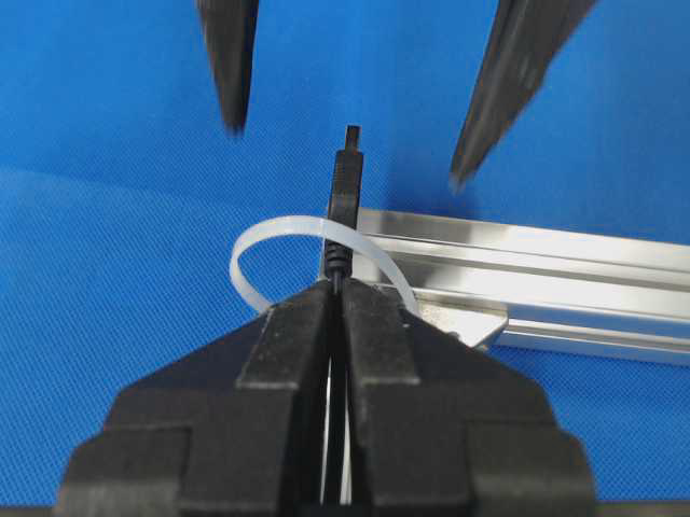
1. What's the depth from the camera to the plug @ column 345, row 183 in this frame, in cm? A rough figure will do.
About 16 cm from the camera.
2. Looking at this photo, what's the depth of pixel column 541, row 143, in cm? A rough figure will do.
Pixel column 541, row 143 sits about 26 cm away.
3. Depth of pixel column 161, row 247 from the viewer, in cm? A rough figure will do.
23 cm.
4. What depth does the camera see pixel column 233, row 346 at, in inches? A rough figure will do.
Approximately 4 in.
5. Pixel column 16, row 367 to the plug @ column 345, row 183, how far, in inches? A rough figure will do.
They're about 5 in apart.
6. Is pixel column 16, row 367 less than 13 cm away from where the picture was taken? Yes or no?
no
